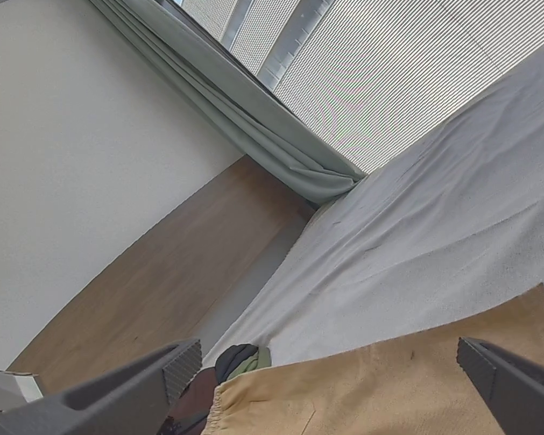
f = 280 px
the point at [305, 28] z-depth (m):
1.001
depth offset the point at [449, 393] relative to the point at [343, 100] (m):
-0.921
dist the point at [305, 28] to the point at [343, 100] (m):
0.347
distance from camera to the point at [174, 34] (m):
1.174
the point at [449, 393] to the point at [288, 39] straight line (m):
1.287
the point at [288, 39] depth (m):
1.075
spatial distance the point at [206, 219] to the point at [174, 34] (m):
0.892
